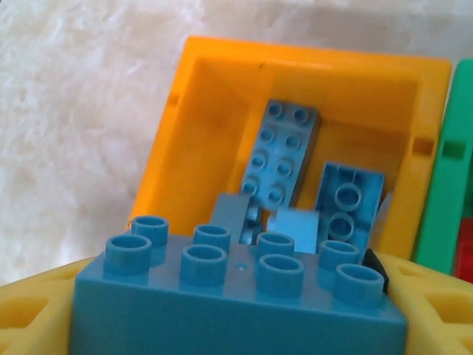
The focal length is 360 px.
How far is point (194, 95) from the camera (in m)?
0.182
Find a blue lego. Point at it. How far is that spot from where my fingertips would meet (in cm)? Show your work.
Where the fingertips would meet: pixel (235, 276), depth ≈ 9.3 cm
Blue lego: pixel (180, 296), depth ≈ 6.7 cm
Ahead = object depth - fingertip depth = 6.7 - 9.3 = -2.6 cm
Right of the fingertips ≈ -1.1 cm
Down from the fingertips ≈ -0.6 cm
Total distance = √(ahead² + right² + down²) = √((-2.6)² + (-1.1)² + (-0.6)²) = 2.9 cm
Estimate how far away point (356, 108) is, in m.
0.187
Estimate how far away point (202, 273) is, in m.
0.071
